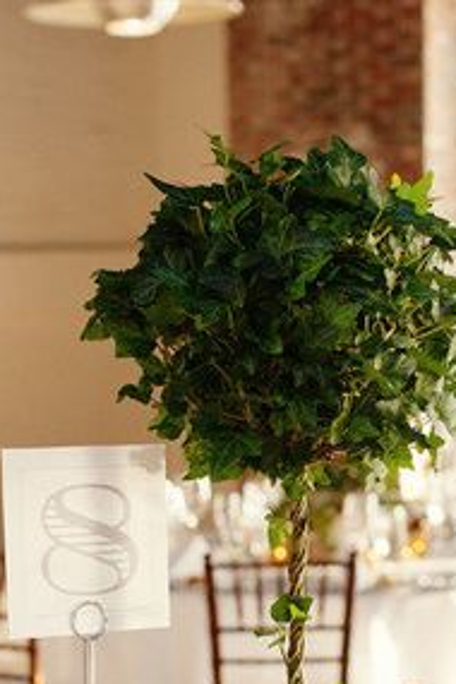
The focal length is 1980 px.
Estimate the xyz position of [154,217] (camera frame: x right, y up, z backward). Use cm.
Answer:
(-8, 13, -206)

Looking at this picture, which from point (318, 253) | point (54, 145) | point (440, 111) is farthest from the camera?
point (54, 145)

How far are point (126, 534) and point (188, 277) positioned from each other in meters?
0.49

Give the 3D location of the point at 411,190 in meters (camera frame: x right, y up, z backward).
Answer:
(0.19, 0.16, -2.05)

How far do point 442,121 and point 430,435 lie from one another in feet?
29.2

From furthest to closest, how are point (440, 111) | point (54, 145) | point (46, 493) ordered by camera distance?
point (54, 145) > point (440, 111) > point (46, 493)

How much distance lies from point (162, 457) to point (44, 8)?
252 inches

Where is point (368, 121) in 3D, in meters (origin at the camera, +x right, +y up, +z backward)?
(0.77, 1.20, -10.89)

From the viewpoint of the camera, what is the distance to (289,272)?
190 cm

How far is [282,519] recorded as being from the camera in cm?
211

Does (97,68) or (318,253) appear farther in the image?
(97,68)

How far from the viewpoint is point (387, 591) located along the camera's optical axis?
5.96m

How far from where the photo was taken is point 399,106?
35.4 ft

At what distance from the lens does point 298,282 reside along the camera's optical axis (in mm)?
1880

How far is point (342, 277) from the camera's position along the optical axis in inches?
76.1

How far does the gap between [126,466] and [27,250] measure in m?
11.9

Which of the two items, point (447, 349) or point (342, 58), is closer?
point (447, 349)

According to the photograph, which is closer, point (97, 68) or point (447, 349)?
point (447, 349)

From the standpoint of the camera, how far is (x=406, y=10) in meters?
10.7

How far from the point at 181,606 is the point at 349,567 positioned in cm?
62

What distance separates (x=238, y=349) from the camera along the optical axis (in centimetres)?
195

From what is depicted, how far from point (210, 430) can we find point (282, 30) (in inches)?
364

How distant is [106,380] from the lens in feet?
47.3
